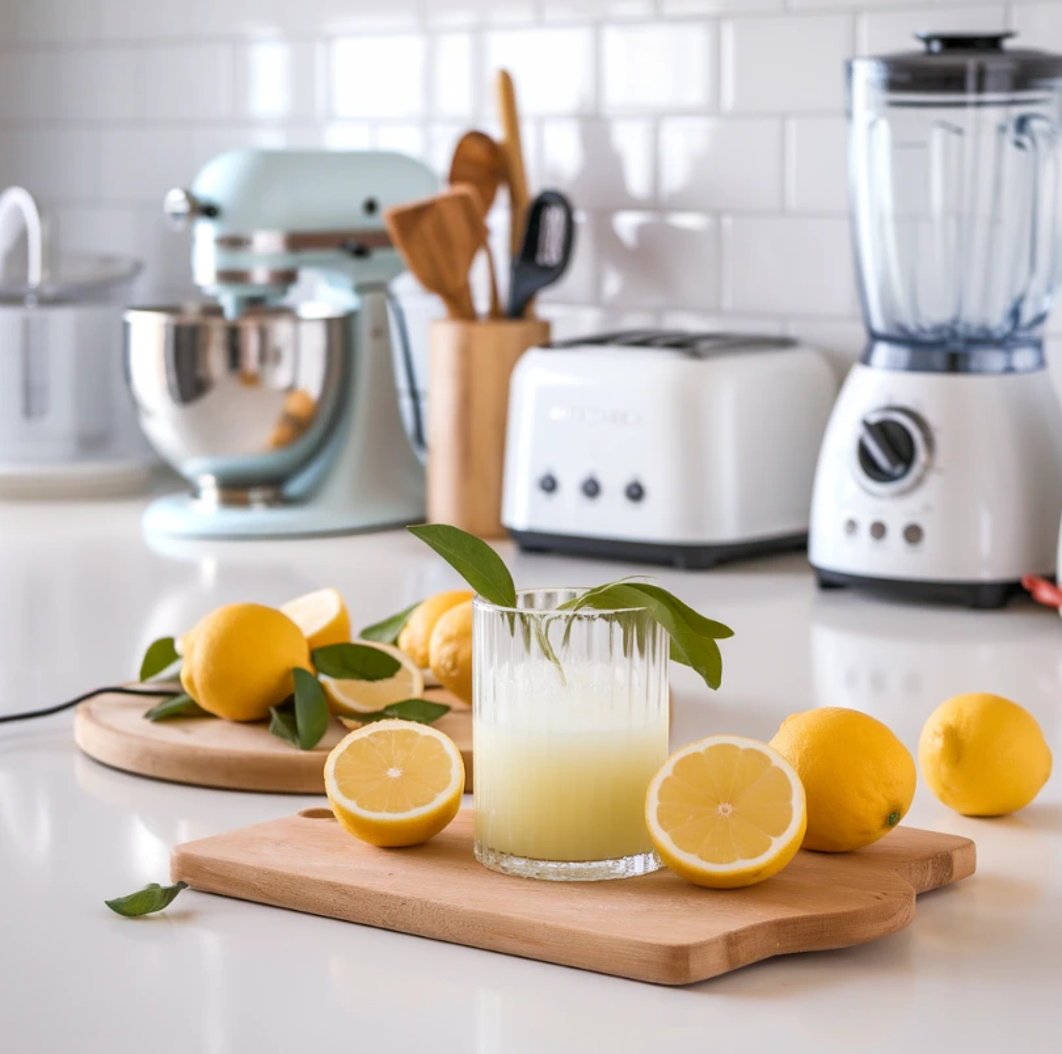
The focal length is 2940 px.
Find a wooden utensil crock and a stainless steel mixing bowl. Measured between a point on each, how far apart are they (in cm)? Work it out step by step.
Wooden utensil crock: pixel (472, 418), depth ≈ 259.6 cm
Stainless steel mixing bowl: pixel (237, 393), depth ≈ 262.5 cm
Gap across the image ≈ 21.1 cm
Depth gap = 262.5 - 259.6 = 2.9 cm
Straight-line distance = √(gap across the image² + depth gap²) = √(21.1² + 2.9²) = 21.3 cm
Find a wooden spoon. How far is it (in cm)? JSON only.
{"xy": [485, 184], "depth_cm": 270.4}
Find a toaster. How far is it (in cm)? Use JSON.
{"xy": [665, 446], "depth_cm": 243.0}
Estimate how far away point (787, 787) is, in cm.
163.3
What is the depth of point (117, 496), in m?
2.905
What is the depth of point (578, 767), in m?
1.645
